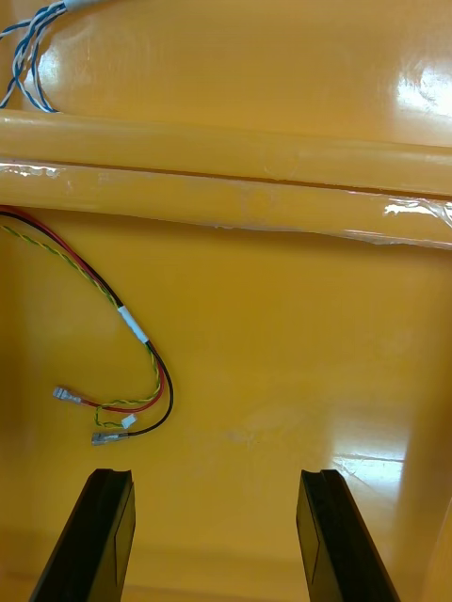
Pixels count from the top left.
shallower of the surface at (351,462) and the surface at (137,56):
The surface at (137,56).
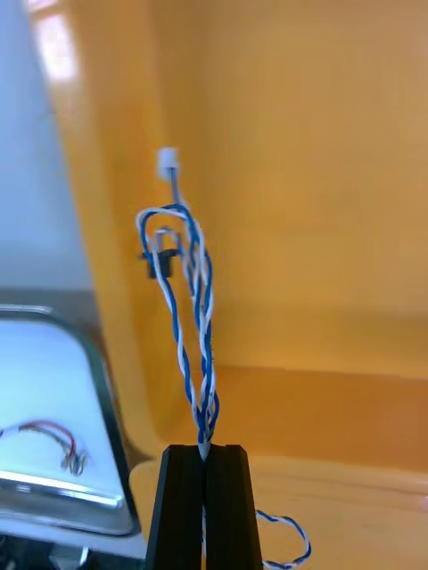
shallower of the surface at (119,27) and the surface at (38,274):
The surface at (119,27).
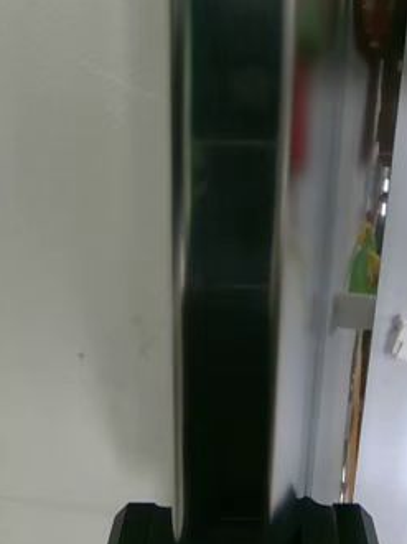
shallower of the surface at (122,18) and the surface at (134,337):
The surface at (122,18).
